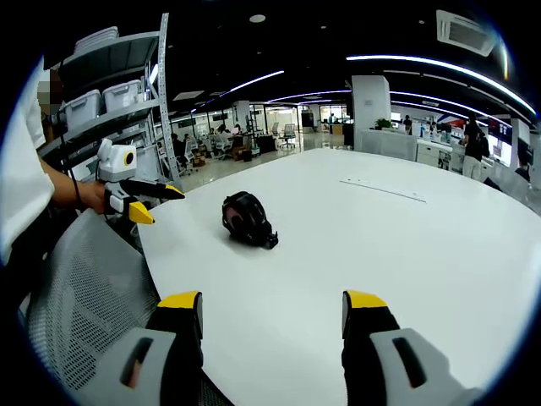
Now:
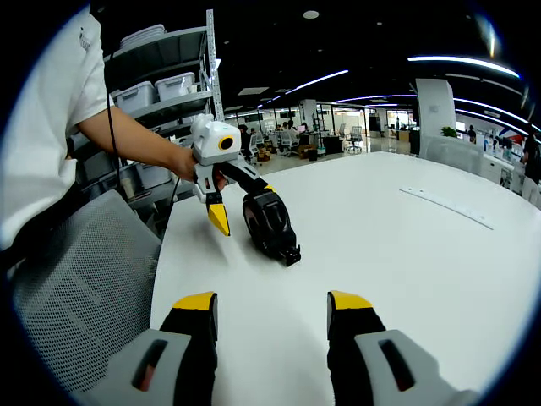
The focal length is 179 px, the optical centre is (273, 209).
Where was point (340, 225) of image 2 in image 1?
[298, 213]
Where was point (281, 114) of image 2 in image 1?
[214, 117]
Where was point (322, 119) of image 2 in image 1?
[255, 119]
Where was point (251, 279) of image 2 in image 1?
[245, 264]
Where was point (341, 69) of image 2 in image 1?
[277, 70]
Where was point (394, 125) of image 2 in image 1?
[327, 120]
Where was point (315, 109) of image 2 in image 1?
[249, 110]
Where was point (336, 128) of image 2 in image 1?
[268, 127]
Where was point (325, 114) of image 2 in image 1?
[258, 114]
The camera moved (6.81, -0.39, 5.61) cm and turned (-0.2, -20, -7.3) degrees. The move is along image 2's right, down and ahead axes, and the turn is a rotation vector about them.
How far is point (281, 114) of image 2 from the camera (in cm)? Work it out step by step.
Same point in image 1: (214, 117)
Lens distortion: too large to triangulate
Depth ~ 540.6 cm
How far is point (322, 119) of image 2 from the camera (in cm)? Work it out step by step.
Same point in image 1: (255, 119)
Lens distortion: too large to triangulate
Depth ~ 515.4 cm
